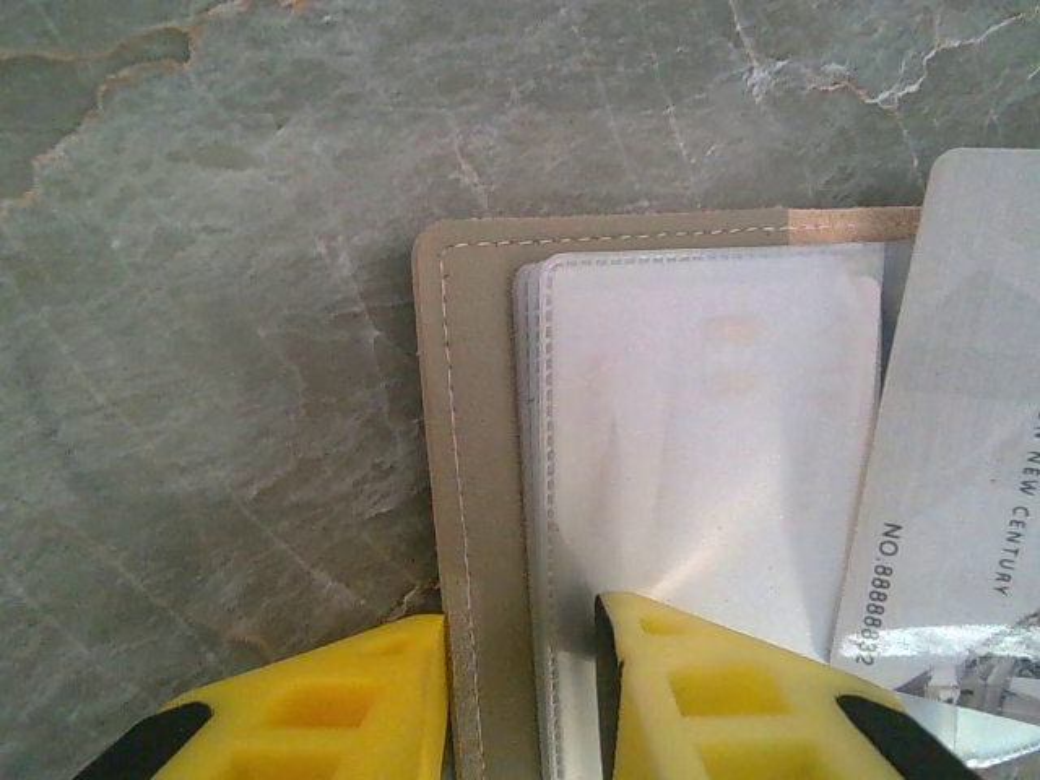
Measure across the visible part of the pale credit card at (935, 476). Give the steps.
Real size ~ 8.8 cm
Endpoints: (935, 163), (935, 701)
Size in the image = 701 - 163 = 538 px
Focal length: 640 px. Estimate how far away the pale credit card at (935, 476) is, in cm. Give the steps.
Depth = focal length * real size / size in the image = 640 * 8.8 / 538 = 10.5 cm
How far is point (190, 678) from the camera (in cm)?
8.9
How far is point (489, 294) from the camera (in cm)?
8.7
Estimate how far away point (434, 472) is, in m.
0.090
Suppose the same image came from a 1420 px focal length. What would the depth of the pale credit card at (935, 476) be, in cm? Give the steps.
Depth = focal length * real size / size in the image = 1420 * 8.8 / 538 = 23.2 cm
